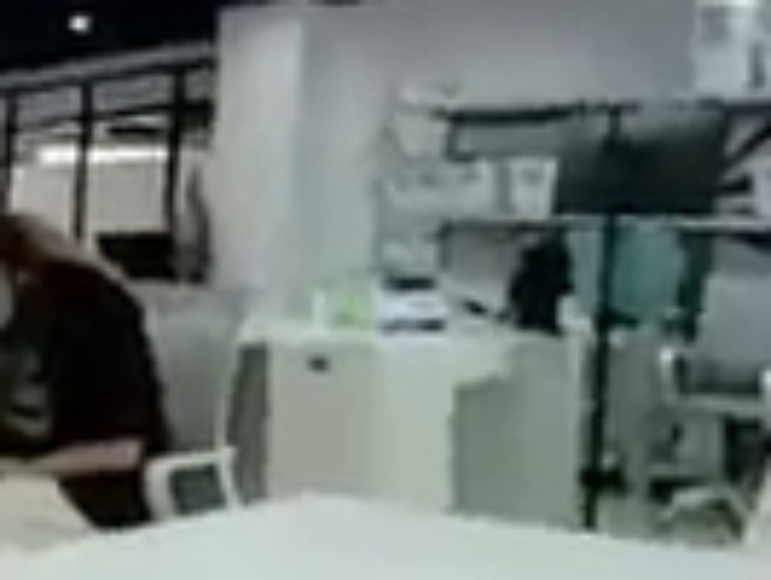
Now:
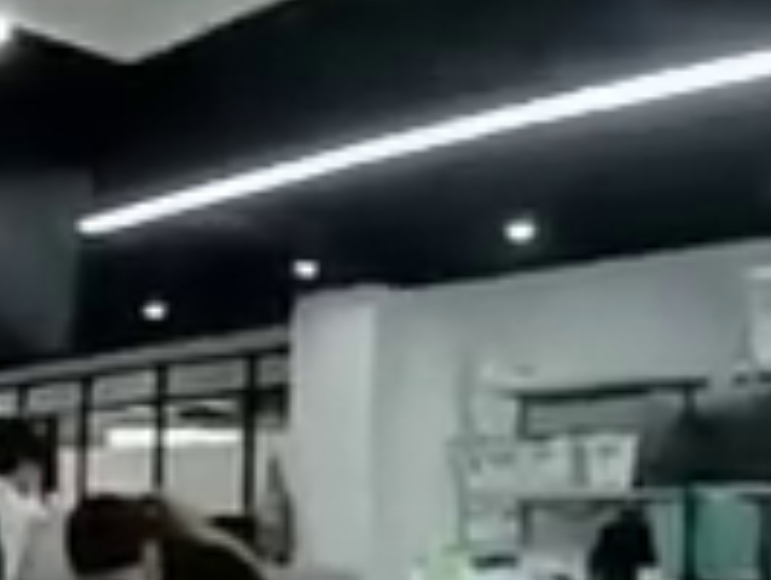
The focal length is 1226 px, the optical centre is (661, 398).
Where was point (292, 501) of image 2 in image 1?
[210, 218]
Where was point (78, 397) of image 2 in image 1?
[2, 114]
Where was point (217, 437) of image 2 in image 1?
[143, 154]
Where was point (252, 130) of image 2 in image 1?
out of view
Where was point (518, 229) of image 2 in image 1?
out of view
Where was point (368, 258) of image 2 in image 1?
out of view
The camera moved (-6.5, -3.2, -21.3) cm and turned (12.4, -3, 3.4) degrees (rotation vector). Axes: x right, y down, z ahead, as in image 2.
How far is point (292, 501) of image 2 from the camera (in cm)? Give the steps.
Match in image 1: (210, 218)
Lens distortion: too large to triangulate
Depth by eye ≈ 553.1 cm
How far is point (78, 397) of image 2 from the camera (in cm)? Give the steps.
Match in image 1: (2, 114)
Lens distortion: too large to triangulate
Depth by eye ≈ 571.2 cm
